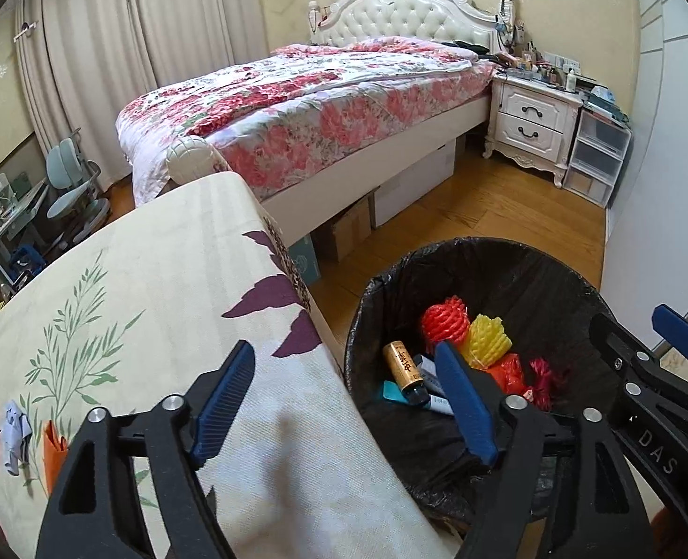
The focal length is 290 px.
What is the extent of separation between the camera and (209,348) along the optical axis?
15.5 centimetres

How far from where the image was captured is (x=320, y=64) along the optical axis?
906 millimetres

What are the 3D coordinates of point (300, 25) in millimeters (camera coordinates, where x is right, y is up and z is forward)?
(-472, 2665, 2150)

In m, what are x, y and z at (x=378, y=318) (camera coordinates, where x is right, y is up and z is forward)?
(0.032, -0.036, 0.263)

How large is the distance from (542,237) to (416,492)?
1295 mm

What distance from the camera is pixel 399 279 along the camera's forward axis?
10.70 inches

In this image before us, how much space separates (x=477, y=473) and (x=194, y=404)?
0.689 ft

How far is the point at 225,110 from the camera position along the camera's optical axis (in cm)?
52.5

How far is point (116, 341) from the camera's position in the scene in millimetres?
159

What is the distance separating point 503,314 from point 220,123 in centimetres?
63.0

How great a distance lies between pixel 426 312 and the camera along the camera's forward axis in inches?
11.11

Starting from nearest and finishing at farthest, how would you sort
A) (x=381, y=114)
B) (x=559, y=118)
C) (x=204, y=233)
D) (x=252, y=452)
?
1. (x=252, y=452)
2. (x=204, y=233)
3. (x=381, y=114)
4. (x=559, y=118)

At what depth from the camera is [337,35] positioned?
1.957 m

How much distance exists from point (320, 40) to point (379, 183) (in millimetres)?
2320

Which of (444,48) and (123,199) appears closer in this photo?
(444,48)

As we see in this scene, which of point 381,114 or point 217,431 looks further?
point 381,114

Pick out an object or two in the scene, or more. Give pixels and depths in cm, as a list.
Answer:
- floral table (157, 268): 20.7 cm
- black-lined bin (556, 268): 25.1 cm

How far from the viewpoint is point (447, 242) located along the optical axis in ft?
0.931
